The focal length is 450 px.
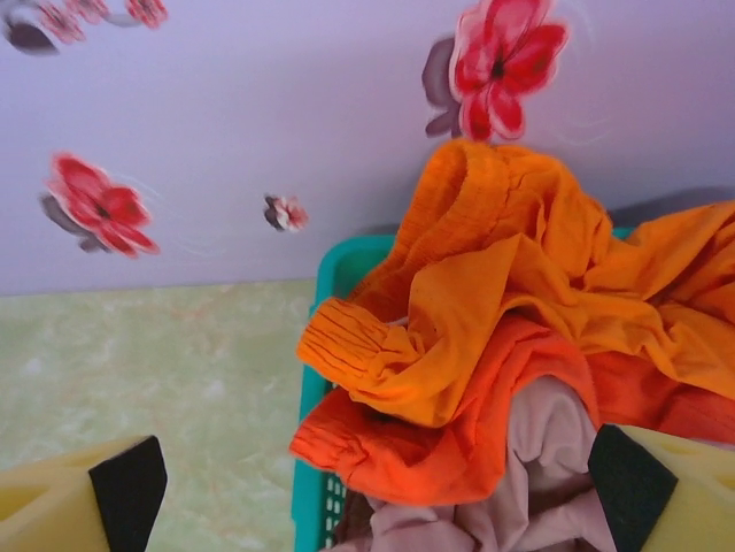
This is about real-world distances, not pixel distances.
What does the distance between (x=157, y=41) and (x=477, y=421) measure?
288 mm

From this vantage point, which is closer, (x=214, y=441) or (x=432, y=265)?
(x=432, y=265)

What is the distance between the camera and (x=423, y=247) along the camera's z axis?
321mm

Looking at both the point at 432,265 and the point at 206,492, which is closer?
the point at 432,265

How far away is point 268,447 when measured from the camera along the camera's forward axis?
36.7 cm

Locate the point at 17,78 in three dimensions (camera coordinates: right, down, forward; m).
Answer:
(-0.225, -0.126, 0.282)

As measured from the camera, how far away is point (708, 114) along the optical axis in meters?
0.32

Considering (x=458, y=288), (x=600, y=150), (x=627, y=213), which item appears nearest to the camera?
(x=458, y=288)

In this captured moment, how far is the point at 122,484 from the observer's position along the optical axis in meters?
0.08

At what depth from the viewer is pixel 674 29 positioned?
0.27 metres

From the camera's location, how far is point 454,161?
1.032ft

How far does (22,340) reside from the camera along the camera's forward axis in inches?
17.21

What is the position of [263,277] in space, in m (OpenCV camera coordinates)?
(-0.110, 0.001, 0.460)

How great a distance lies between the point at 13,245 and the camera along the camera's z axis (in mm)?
409

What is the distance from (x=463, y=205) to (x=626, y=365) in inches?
5.74

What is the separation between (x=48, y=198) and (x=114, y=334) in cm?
14.1

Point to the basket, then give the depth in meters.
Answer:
(312, 397), 0.281 meters

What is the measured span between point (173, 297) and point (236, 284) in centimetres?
6.4
